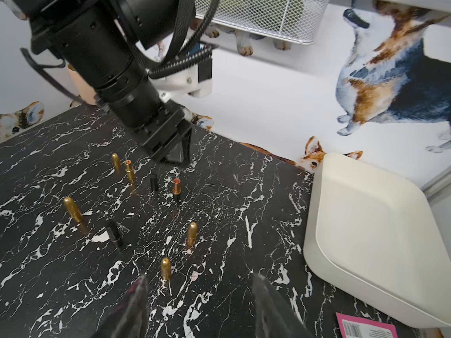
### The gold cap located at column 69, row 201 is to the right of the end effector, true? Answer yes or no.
No

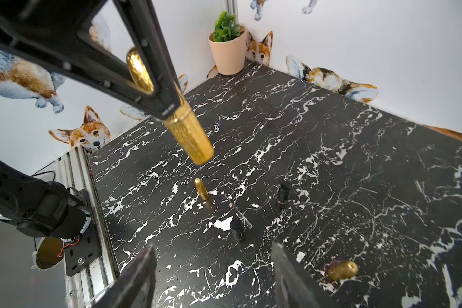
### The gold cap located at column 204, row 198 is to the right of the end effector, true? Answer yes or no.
No

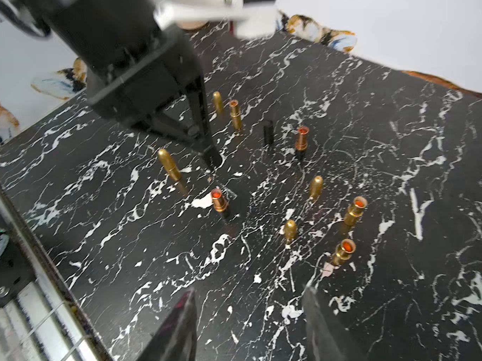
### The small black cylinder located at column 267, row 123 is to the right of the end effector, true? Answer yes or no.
Yes

